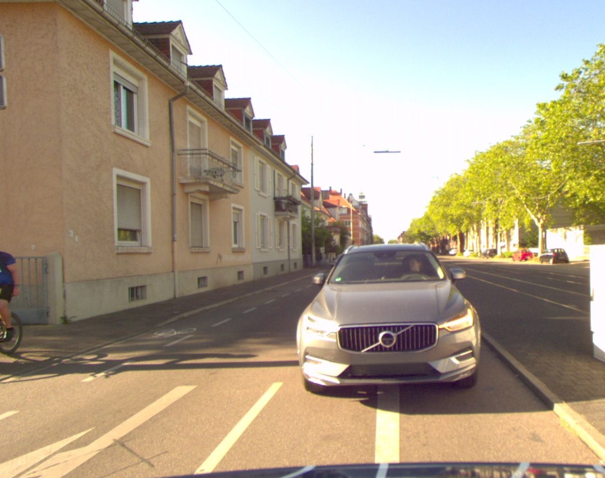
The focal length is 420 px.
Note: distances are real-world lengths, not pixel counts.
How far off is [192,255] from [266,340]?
28.9 ft

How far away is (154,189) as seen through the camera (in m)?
14.2

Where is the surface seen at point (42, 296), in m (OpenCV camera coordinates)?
(-5.39, 1.26, 10.20)

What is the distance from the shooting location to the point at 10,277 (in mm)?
7588

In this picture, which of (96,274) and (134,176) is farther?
(134,176)

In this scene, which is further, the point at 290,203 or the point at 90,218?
the point at 290,203

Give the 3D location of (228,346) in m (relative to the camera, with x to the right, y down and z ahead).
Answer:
(-1.28, 2.02, 8.13)

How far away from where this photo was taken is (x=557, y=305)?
9663 millimetres

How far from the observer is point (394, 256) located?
588 cm

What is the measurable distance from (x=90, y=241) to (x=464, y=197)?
68.1 metres

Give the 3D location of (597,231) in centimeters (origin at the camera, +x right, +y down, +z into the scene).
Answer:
(3075, -86, 3819)

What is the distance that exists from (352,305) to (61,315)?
322 inches

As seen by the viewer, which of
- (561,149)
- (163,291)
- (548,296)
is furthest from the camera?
(561,149)

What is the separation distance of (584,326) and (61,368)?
905 centimetres

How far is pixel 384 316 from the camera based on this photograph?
411 cm

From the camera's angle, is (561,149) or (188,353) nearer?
(188,353)

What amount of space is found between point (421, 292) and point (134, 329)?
7.64m

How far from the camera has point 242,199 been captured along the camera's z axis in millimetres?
21919

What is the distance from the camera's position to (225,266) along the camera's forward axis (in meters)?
19.4

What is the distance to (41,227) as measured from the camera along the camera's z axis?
1061 centimetres

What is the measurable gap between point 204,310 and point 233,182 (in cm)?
675

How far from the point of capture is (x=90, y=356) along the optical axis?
820cm

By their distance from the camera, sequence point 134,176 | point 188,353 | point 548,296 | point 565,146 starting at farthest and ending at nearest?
point 565,146 → point 134,176 → point 548,296 → point 188,353
